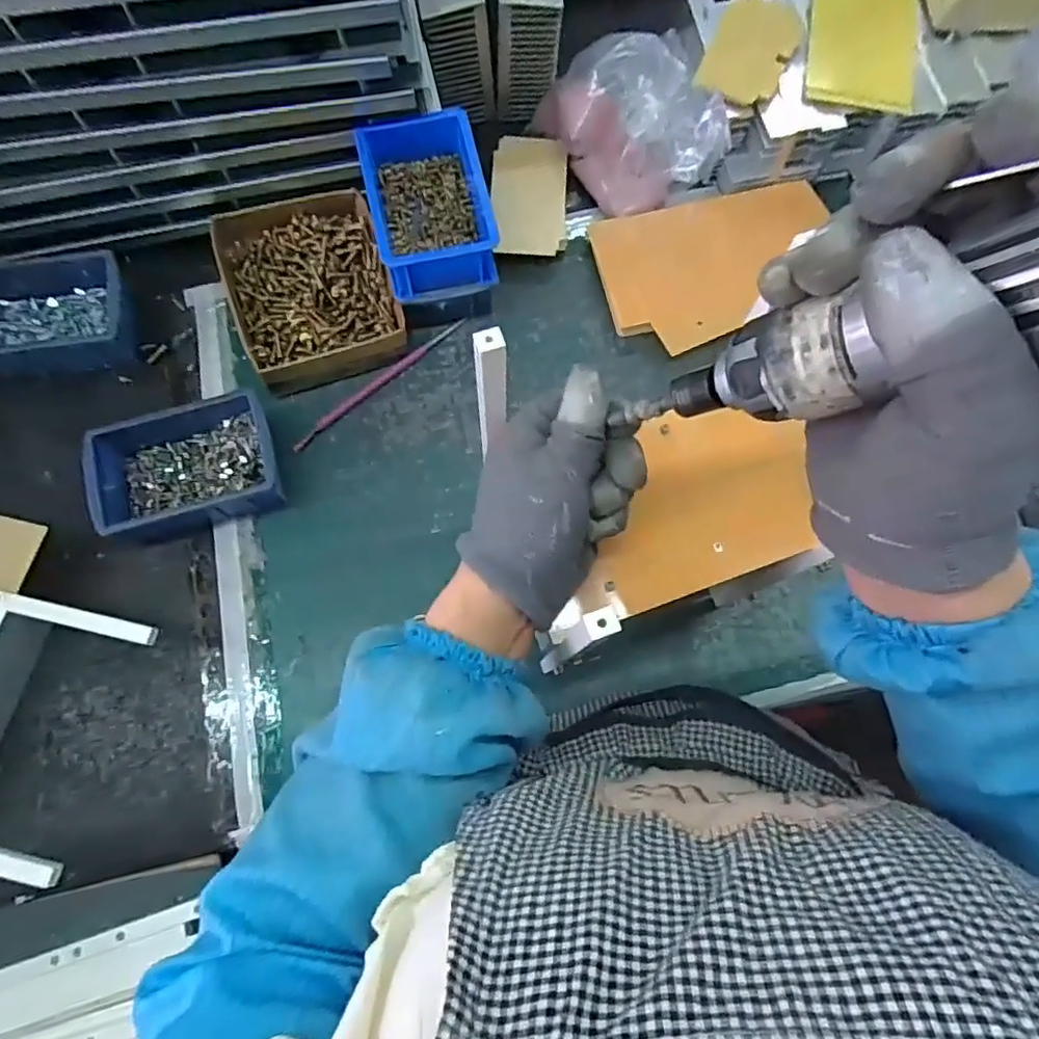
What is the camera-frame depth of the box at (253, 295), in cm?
59.3
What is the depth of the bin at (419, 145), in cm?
55.0
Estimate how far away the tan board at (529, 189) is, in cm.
62.9
